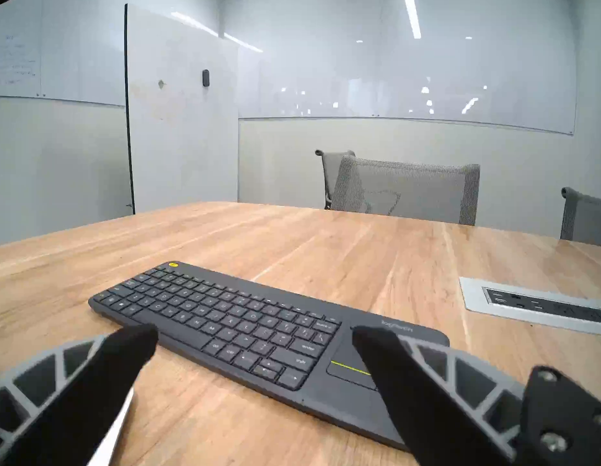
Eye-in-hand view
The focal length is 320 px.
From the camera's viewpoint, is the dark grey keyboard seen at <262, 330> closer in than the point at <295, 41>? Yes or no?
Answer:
Yes
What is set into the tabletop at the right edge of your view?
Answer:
It's a silvery-white panel with a dark strip that looks like a row of sockets.
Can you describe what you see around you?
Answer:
I'm looking across a light wooden table in what looks like a meeting room, with a dark keyboard with a built-in touchpad lying between my gripper fingers. Mesh-backed chairs stand on the far side of the table, and a panel with sockets is set into the tabletop on the right. Behind them are pale walls with large whiteboards.
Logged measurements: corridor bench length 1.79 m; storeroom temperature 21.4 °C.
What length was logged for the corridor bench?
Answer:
The corridor bench was logged as 1.79 m long.
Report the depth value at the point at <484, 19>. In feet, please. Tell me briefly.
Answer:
The distance from the camera to the point at <484, 19> is 6.9ft.
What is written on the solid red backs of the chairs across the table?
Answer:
The chair backs aren't red or solid; they're grey mesh, and I can't see any writing on them.
